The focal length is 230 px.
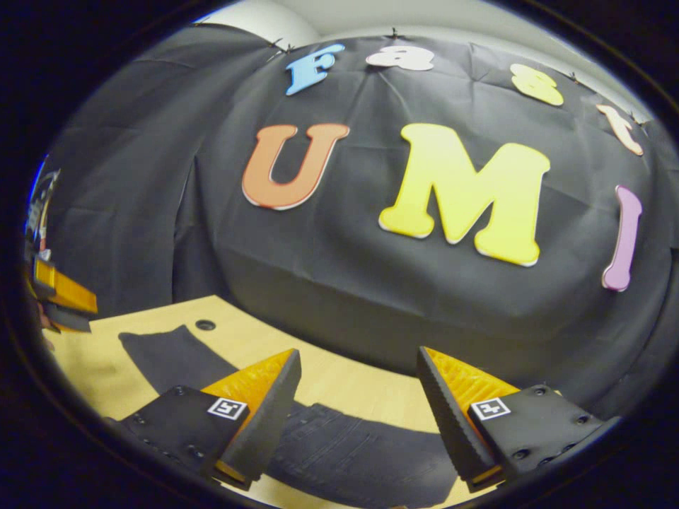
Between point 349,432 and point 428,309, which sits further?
point 428,309

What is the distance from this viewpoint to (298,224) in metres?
0.604

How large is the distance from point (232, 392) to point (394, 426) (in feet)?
1.307

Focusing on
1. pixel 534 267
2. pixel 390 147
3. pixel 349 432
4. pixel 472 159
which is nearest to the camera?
pixel 349 432

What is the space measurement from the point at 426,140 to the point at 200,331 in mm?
778

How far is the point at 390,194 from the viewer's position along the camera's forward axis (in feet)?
1.644

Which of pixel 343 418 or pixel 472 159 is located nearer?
pixel 343 418

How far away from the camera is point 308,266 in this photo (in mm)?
590

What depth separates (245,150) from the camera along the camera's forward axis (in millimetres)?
629

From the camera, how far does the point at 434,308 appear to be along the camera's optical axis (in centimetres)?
47.1

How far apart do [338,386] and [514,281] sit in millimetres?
478

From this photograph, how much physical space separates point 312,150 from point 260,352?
2.042 ft

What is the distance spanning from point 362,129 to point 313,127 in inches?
6.30

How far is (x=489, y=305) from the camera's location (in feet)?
1.370

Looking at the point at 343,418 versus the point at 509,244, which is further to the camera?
the point at 509,244

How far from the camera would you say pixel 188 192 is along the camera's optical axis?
647mm

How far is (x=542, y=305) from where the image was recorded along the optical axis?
35.2cm

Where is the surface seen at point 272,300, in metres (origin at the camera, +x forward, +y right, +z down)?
(0.650, -0.203, 0.156)

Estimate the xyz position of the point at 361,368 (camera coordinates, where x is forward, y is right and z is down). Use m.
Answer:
(0.521, 0.052, 0.338)

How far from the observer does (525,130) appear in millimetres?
355

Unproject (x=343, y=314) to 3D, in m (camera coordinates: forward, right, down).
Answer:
(0.565, 0.008, 0.175)

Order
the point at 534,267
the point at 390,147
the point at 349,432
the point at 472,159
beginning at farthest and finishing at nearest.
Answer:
the point at 390,147 > the point at 472,159 > the point at 534,267 > the point at 349,432

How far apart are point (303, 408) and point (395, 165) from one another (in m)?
0.626
